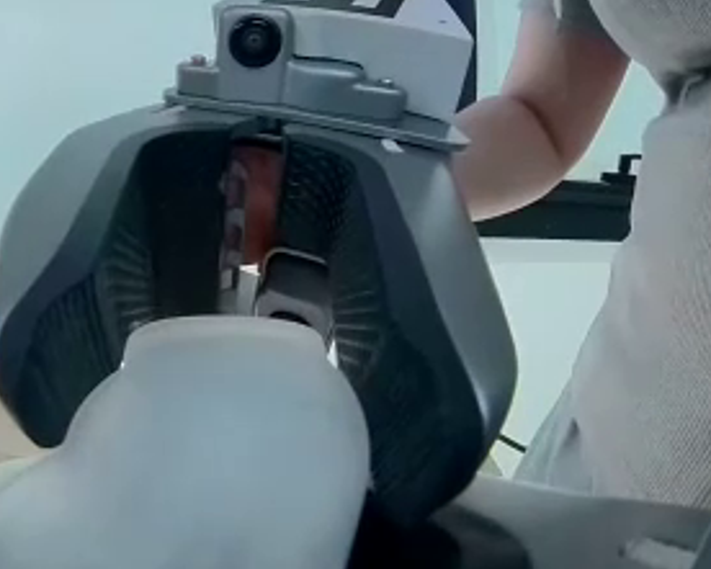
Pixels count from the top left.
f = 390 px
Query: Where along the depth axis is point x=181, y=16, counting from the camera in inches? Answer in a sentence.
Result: From the viewpoint of this photo, point x=181, y=16 is 21.0 in away.
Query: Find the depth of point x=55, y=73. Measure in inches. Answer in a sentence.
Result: The photo places point x=55, y=73 at a depth of 19.6 in.
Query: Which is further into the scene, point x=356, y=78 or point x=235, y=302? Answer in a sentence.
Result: Of point x=356, y=78 and point x=235, y=302, the one sitting further away is point x=235, y=302.
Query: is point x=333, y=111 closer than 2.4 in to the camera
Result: nope
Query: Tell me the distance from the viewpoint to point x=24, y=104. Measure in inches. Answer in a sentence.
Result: The camera sees point x=24, y=104 at a depth of 19.5 in.
